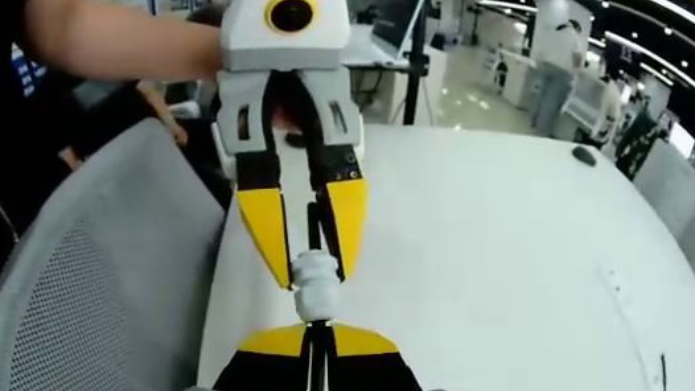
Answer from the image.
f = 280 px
i wonder if the gland is wider than 4.6 cm
Answer: no
In this picture, how far from the camera is the gland? Answer in cm. Reply in plain English.
Answer: That's 11.9 cm.
